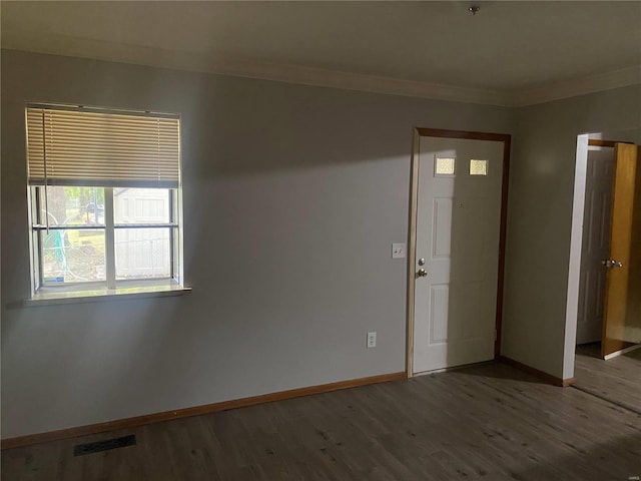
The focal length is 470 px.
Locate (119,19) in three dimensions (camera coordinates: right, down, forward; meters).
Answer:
(-1.02, -1.12, 2.38)

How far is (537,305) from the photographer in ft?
13.0

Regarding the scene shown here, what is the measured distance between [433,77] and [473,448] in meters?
2.54

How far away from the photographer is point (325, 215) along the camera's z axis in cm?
348

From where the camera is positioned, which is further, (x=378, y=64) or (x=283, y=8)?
(x=378, y=64)

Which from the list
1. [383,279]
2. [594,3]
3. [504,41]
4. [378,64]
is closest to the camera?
[594,3]

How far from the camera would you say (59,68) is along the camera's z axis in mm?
2699

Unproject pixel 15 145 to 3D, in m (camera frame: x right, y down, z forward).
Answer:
(-1.73, -0.54, 2.65)

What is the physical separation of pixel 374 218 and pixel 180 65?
1750 mm

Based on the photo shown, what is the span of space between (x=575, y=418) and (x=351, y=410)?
1547 millimetres

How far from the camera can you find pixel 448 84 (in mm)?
3672

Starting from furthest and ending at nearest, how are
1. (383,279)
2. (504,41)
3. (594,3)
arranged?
(383,279) → (504,41) → (594,3)

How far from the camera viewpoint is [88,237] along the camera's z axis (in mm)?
2939

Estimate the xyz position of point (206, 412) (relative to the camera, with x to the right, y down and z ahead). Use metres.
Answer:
(-0.79, 1.19, 3.23)

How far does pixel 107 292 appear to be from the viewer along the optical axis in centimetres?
296

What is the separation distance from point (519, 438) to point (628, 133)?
11.0 feet

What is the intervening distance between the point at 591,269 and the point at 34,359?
494 cm

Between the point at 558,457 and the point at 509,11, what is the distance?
2465mm

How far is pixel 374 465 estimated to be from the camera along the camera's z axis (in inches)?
104

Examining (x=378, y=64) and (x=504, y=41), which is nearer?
(x=504, y=41)

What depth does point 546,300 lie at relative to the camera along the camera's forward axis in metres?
3.89

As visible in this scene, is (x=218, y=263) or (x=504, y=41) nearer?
(x=504, y=41)

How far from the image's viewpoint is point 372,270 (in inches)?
145
